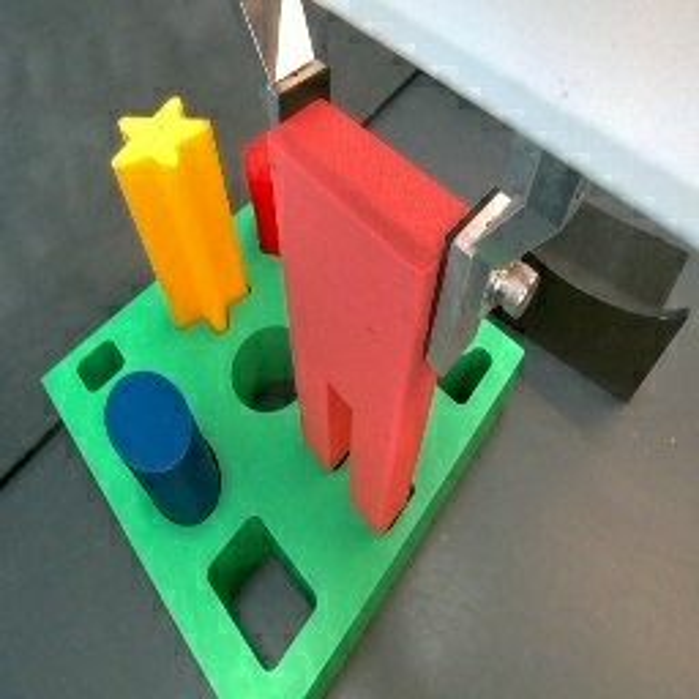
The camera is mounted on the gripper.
Please give distance of the green board at column 318, row 643 from the blue cylinder at column 162, row 446.
A) 4 inches
B) 2 inches
C) 7 inches
A) 4 inches
Hey, how wide's the yellow star peg?
A) 3 inches
B) 2 inches
B) 2 inches
